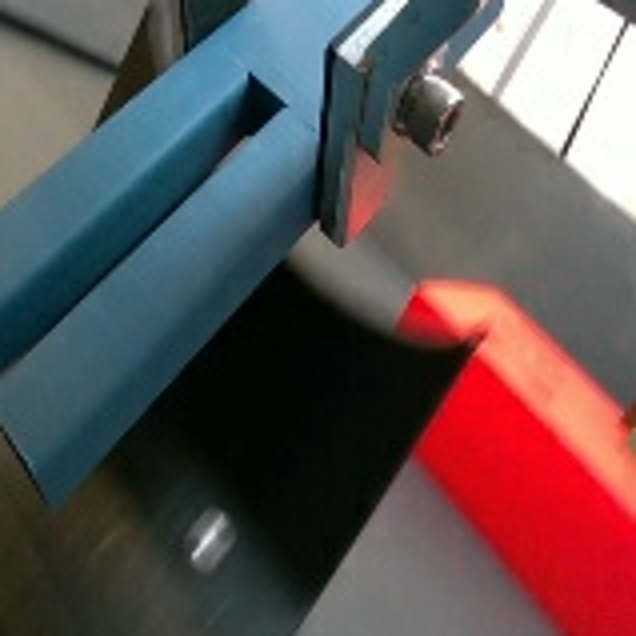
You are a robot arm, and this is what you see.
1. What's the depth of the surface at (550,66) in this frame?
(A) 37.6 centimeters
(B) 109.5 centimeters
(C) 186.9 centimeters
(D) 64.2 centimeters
(D)
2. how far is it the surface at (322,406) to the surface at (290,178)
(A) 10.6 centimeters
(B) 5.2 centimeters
(B)
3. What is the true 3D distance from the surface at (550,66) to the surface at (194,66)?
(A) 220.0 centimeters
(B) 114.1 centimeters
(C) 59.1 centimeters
(C)
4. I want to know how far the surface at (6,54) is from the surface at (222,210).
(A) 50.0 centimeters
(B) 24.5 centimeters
(B)
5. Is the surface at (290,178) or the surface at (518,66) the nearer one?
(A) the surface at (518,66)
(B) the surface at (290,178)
(B)
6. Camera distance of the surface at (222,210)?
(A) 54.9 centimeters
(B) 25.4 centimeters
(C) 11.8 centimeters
(C)
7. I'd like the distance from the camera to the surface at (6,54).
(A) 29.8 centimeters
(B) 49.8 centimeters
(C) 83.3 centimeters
(A)
